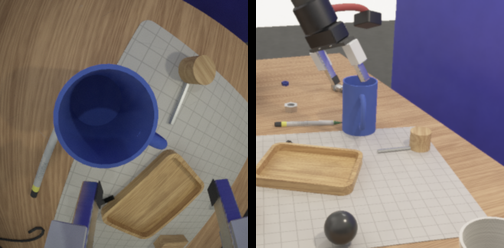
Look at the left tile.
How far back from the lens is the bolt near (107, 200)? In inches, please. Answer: 9 in.
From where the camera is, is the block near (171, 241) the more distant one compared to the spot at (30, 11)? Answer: yes
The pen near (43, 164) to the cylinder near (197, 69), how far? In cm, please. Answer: About 22 cm apart.
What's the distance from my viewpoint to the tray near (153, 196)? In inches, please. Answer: 10 in, roughly.
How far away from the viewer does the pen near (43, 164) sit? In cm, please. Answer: 19 cm from the camera.
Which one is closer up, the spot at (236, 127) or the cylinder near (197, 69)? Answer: The nearer one is the cylinder near (197, 69).
